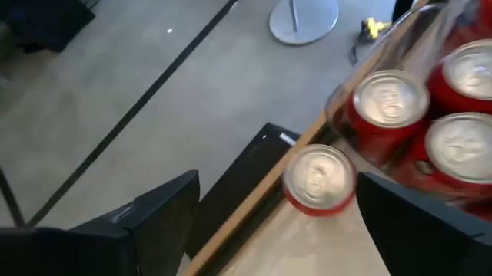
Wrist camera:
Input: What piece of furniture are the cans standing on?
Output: Table
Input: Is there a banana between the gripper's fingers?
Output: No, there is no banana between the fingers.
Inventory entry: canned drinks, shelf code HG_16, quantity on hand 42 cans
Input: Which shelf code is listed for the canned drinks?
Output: Shelf code HG_16
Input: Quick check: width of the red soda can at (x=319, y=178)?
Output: To fit around the red soda can at (x=319, y=178), the fingers should spread 56 mm.
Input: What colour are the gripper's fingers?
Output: The gripper's fingers are black.
